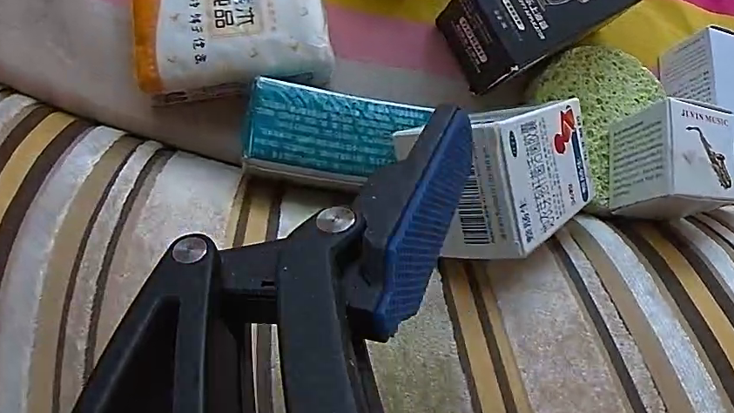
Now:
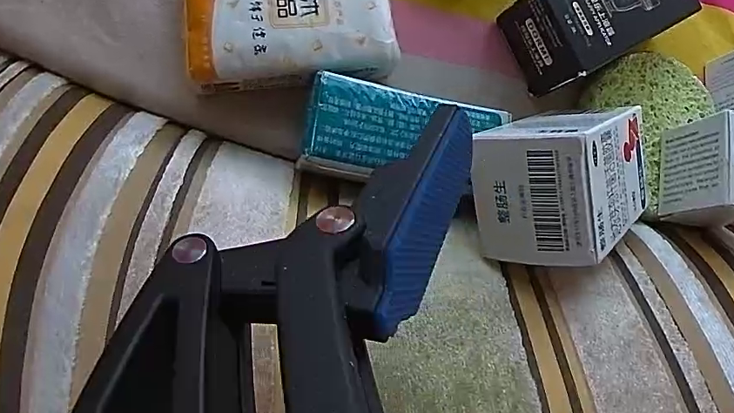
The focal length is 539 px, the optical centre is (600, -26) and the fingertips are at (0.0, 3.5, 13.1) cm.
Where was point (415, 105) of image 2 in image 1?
[348, 106]
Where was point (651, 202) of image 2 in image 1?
[600, 195]
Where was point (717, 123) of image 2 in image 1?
[659, 111]
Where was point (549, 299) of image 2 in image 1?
[485, 293]
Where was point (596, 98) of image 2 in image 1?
[538, 94]
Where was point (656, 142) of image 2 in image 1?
[604, 135]
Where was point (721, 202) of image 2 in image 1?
[666, 192]
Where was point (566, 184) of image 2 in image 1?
[485, 176]
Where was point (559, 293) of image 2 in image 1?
[495, 287]
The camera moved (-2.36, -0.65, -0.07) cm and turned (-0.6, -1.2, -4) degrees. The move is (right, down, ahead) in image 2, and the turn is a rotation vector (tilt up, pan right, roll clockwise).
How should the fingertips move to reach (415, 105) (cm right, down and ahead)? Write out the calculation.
In image 1: (348, 106)
Lens distortion: too large to triangulate
Depth ≈ 16.5 cm
Right of the camera ≈ -6.0 cm
Down from the camera ≈ 4.3 cm
Offset = (right, down, depth) − fingertips = (-6.0, 4.3, 16.5) − (0.0, 3.5, 13.1) = (-6.0, 0.8, 3.4) cm
Between the fingers? no
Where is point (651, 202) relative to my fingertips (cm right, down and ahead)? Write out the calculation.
In image 1: (600, 195)
Lens distortion: too large to triangulate
Depth ≈ 21.5 cm
Right of the camera ≈ 2.2 cm
Down from the camera ≈ 9.7 cm
Offset = (right, down, depth) − fingertips = (2.2, 9.7, 21.5) − (0.0, 3.5, 13.1) = (2.2, 6.2, 8.4) cm
Between the fingers? no
